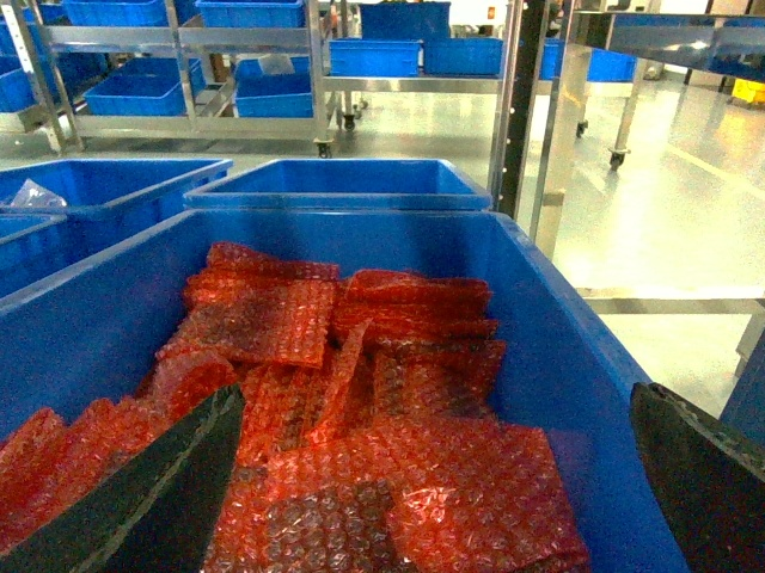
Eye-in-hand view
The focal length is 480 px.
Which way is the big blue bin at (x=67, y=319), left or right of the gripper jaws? left
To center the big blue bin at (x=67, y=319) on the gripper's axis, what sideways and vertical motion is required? 8.9 inches to the left / 4.0 inches down
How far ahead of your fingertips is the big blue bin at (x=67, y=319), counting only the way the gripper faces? about 7.3 inches
